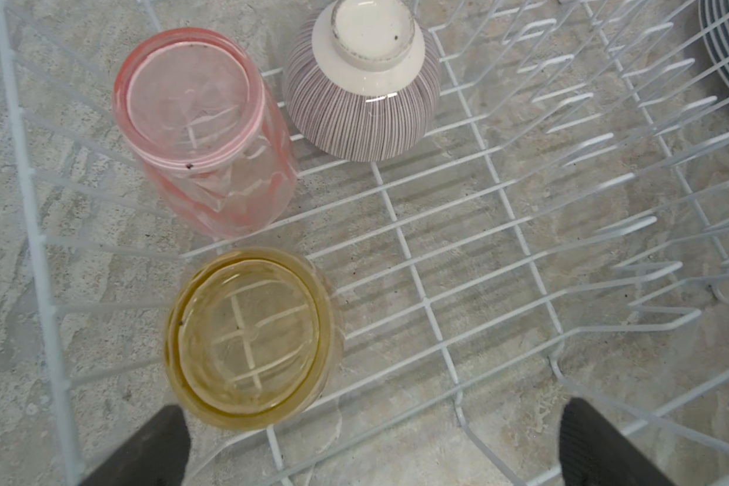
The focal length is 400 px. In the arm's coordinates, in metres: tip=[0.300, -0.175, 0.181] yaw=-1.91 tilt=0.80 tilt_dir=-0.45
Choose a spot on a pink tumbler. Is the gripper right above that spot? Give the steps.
Pink tumbler: pixel (201, 122)
Where the gripper would land: (332, 373)
Offset right in the picture ≈ -0.064 m
Offset up in the picture ≈ 0.103 m
Picture right, in the arm's axes = (cos(yaw), sin(yaw)) = (cos(-1.91), sin(-1.91)) = (-0.333, -0.943)
Picture up, in the arm's axes = (-sin(yaw), cos(yaw)) = (0.943, -0.333)
Move = offset right × picture right + offset up × picture up = -0.064 × (-0.333, -0.943) + 0.103 × (0.943, -0.333) = (0.118, 0.026) m
New position = tip + move = (0.300, -0.175) + (0.118, 0.026) = (0.418, -0.149) m
Length of the move = √(0.118² + 0.026²) = 0.121 m
Lined up (within 0.02 m)? 0.121 ≥ 0.02, so no
